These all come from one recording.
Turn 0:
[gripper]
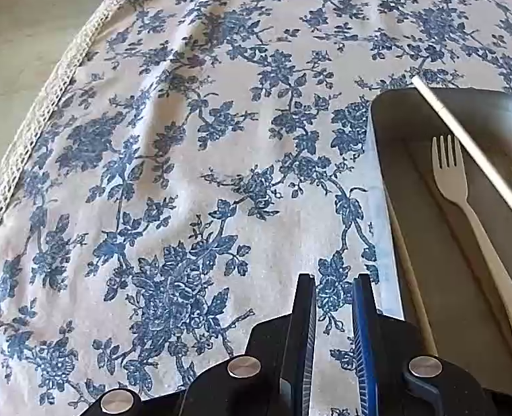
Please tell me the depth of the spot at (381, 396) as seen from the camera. 0.073 m
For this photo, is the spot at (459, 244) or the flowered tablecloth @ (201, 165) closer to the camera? the spot at (459, 244)
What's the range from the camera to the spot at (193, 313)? 0.241 m
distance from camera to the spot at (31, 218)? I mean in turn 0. 0.298 m
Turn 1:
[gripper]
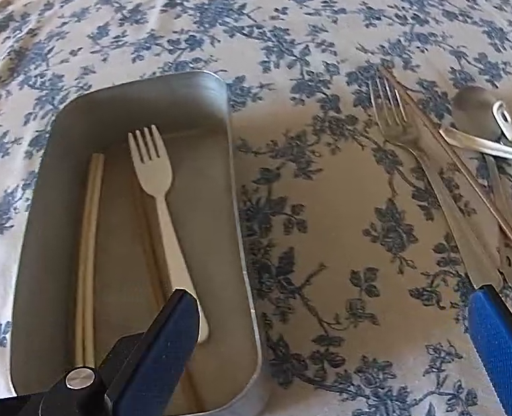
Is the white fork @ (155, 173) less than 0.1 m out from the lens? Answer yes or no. no
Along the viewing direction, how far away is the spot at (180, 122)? 0.294 m
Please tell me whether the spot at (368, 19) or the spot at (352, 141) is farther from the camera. the spot at (368, 19)
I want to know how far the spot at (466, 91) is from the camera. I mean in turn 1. 0.277 m
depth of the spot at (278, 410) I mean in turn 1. 0.189 m
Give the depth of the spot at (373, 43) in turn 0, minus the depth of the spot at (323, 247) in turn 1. 0.134 m
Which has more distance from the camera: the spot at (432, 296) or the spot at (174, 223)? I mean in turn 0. the spot at (174, 223)
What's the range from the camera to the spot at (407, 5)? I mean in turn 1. 0.395 m
